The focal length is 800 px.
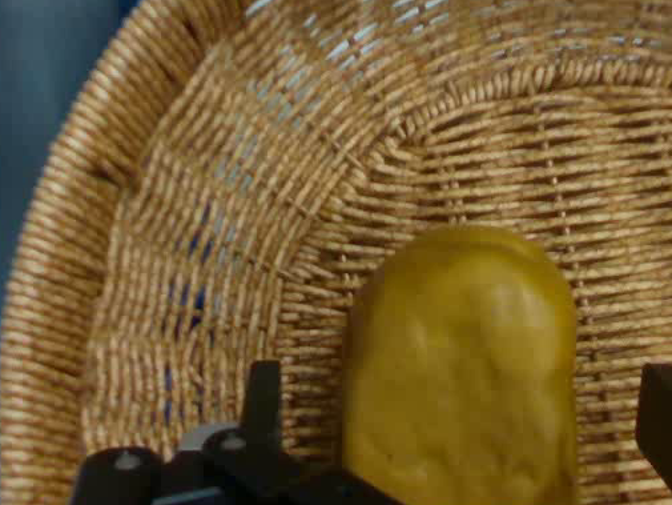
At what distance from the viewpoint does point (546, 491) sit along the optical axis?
0.180 metres

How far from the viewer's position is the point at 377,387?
7.59 inches

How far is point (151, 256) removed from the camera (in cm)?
25.0

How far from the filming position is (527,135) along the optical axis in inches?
9.68

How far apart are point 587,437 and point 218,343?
0.366 ft

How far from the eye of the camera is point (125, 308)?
247 mm

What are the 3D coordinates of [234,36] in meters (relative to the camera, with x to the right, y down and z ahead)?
(-0.031, -0.067, 0.250)

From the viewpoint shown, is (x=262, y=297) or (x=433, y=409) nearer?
(x=433, y=409)

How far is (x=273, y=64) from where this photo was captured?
9.97 inches

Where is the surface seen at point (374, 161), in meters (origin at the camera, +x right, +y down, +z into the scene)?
(0.012, -0.029, 0.254)

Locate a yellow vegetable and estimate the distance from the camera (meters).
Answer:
[469, 368], 0.186 meters

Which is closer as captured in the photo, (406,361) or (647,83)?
(406,361)

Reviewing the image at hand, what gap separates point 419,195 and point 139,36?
96 mm

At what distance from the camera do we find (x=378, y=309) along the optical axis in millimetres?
199

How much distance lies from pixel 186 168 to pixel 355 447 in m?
0.107

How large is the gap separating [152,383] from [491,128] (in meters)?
0.130

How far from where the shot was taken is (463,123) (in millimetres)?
251
